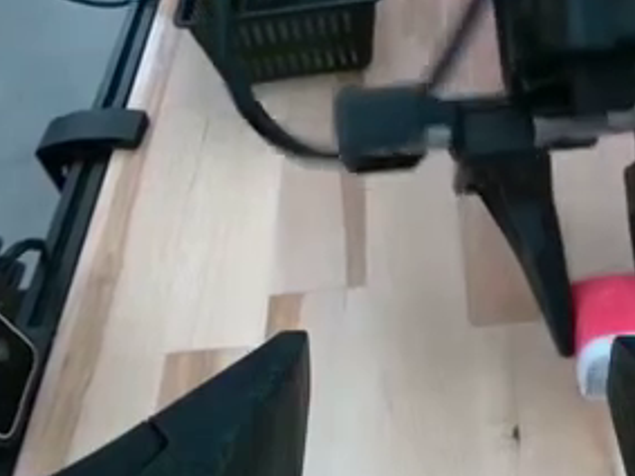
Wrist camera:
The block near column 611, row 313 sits 0.23 metres from the camera.
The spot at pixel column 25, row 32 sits 2.24 metres from the camera.
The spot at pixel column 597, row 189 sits 0.33 metres from the camera.
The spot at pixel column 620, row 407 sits 0.10 metres from the camera.
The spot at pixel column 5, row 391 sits 0.30 metres from the camera.
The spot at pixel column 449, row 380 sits 0.28 metres from the camera.
